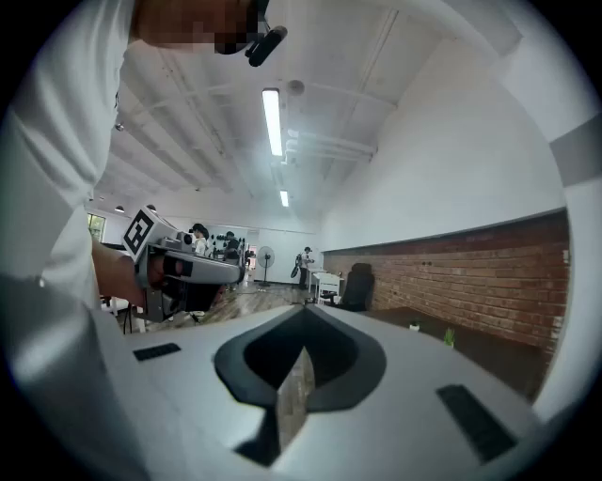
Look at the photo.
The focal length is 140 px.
Pick the farther one: the spot at (254,184) or the spot at (225,318).

spot at (254,184)

Pick the farther one: the spot at (402,185) or the spot at (235,205).

spot at (235,205)

Pick the farther one: the spot at (408,318) or the spot at (249,274).

spot at (249,274)

Say whether the spot at (212,222) is located less than 10 metres from the camera that shot this. Write 1 for yes and 0 for no.

1

